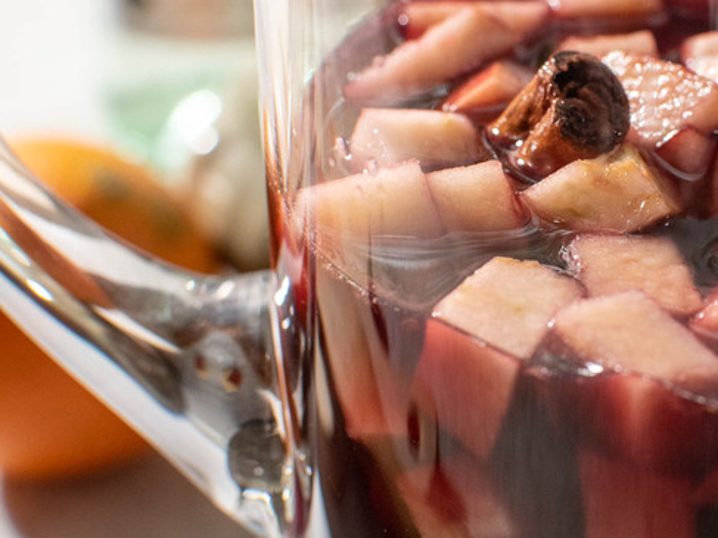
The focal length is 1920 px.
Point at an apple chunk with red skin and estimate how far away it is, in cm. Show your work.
Pixel: (485, 345)
Opposite edges: (441, 426), (532, 261)
Span in the image = √((532 - 441)² + (426 - 261)²) = 188 px
True span ≈ 2.3 cm
Depth = focal length · true span / span in the image = 1920 · 2.3 / 188 = 23.5 cm
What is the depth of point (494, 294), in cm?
23.5
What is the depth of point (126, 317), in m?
0.284
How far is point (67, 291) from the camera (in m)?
0.279
